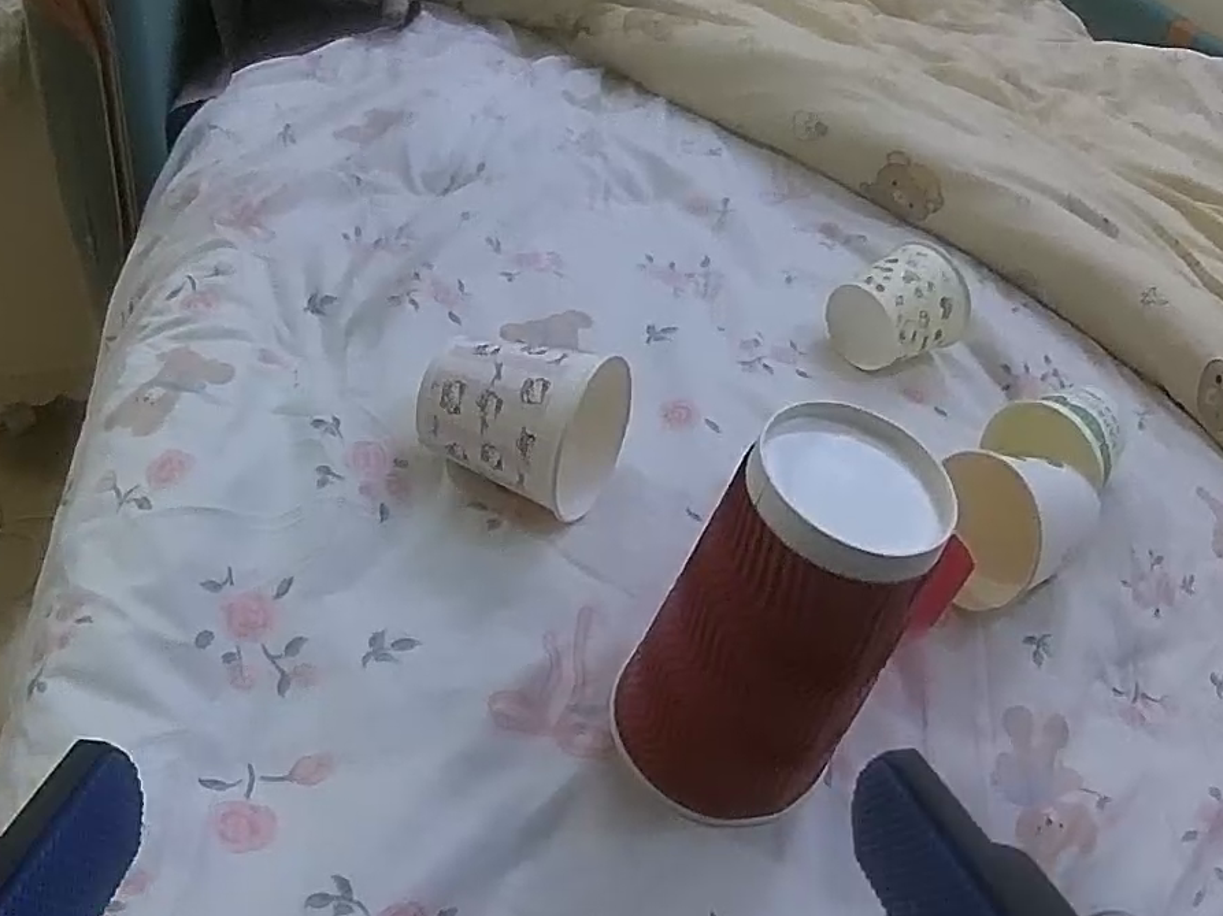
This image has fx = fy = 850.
Q: Splitting the image down the middle, would the right piece hold less or more of the red cup at <819, 556> than the left piece?
A: more
Q: If the patterned white cup at <530, 421> had been mistakenly moved to exactly where the red cup at <819, 556> is, which way would it need to go back in the image, left or right?
A: left
Q: Under the convention that brightness falls off with distance from the lens in a depth image, which object shows up more brightly, the patterned white cup at <530, 421> or the red cup at <819, 556>?
A: the red cup
